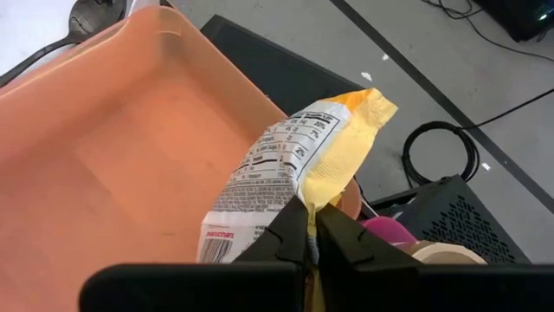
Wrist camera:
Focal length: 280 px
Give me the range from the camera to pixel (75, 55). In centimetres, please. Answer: 16.1 cm
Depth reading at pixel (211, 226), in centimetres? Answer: 13.5 cm
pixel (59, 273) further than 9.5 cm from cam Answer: yes
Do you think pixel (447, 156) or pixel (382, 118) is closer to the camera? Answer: pixel (382, 118)
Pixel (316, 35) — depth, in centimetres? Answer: 135.7 cm
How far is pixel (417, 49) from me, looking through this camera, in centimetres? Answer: 147.1 cm
